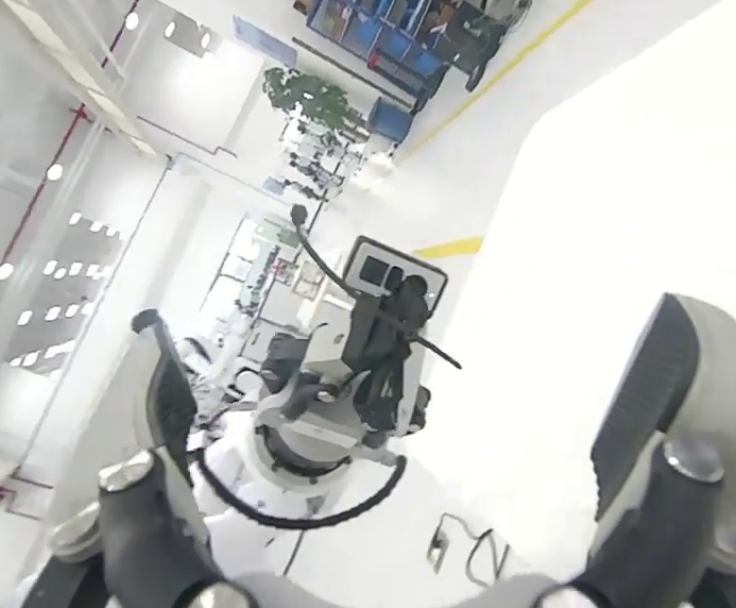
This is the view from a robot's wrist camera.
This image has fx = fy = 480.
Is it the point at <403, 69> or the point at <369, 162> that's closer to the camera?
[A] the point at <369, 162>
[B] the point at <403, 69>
B
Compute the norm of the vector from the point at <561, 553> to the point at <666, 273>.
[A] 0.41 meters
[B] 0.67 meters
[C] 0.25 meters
C
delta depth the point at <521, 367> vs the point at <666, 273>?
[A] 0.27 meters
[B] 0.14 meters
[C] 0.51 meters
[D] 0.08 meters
B
